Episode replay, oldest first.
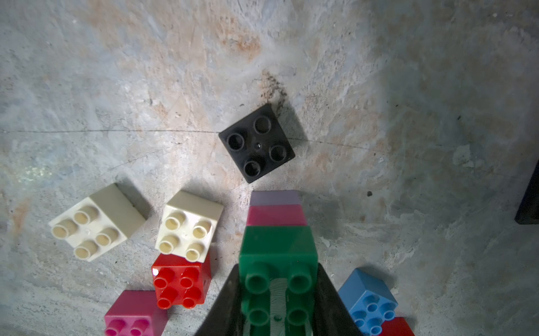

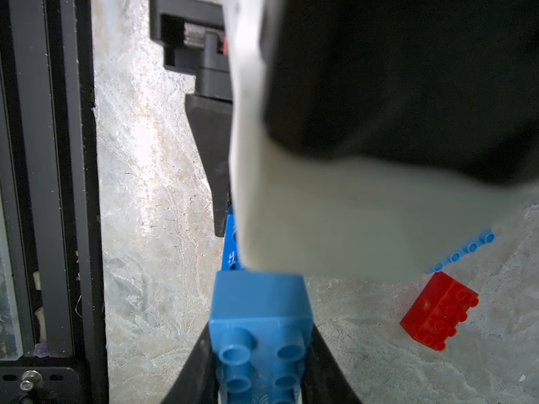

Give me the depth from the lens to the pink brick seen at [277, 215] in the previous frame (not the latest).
around 10.1 cm
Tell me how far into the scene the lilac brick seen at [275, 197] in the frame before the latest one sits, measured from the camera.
around 12.0 cm
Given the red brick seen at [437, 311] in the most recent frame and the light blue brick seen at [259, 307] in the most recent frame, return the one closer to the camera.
the light blue brick
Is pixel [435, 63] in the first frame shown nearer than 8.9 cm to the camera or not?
no
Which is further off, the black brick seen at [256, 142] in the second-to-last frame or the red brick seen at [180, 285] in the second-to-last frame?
the red brick
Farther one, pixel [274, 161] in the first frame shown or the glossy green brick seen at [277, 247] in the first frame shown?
pixel [274, 161] in the first frame shown
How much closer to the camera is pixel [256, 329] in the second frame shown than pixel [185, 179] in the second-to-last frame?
5.1 cm
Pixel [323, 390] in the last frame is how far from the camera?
around 6.4 cm
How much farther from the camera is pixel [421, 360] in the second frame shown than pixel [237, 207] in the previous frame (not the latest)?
12.0 cm
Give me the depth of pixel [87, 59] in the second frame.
around 14.3 cm
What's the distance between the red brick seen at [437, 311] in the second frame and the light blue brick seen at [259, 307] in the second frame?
around 21.7 cm
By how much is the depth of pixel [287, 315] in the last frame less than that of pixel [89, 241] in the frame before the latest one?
3.8 cm
